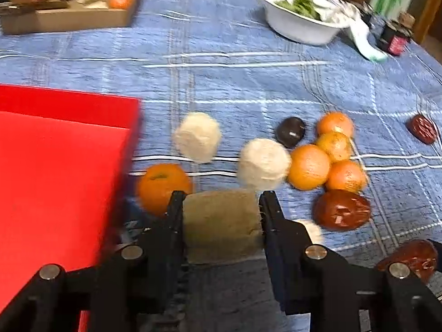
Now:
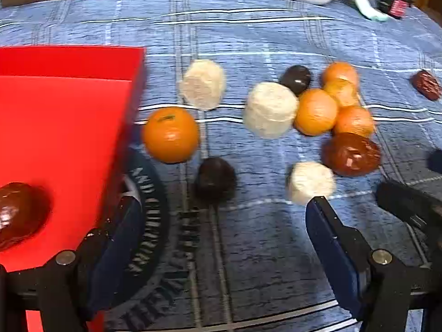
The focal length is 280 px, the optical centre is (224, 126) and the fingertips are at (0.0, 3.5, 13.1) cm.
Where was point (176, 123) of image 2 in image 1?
[170, 181]
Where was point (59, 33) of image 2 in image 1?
[57, 71]
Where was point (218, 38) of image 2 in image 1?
[215, 85]
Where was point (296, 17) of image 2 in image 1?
[294, 62]
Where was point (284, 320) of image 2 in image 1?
out of view
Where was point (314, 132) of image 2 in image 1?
[306, 187]
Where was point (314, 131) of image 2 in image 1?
[306, 186]
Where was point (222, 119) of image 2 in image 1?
[216, 173]
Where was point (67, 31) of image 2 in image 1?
[65, 69]
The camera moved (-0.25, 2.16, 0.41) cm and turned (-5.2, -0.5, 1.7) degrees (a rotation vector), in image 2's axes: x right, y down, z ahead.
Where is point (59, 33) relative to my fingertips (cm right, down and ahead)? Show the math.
In image 1: (57, 71)
Lens distortion: too large to triangulate
Depth ≈ 24.2 cm
Right of the camera ≈ -17.1 cm
Down from the camera ≈ -9.6 cm
Offset = (right, down, depth) - fingertips = (-17.1, -9.6, 24.2) - (0.0, 3.5, 13.1) = (-17.1, -13.1, 11.1) cm
Is that point where the fingertips would close? no
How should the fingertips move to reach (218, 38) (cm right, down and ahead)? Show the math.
In image 1: (215, 85)
Lens distortion: too large to triangulate
Depth ≈ 26.5 cm
Right of the camera ≈ -0.6 cm
Down from the camera ≈ -8.6 cm
Offset = (right, down, depth) - fingertips = (-0.6, -8.6, 26.5) - (0.0, 3.5, 13.1) = (-0.6, -12.1, 13.4) cm
Is that point where the fingertips would close? no
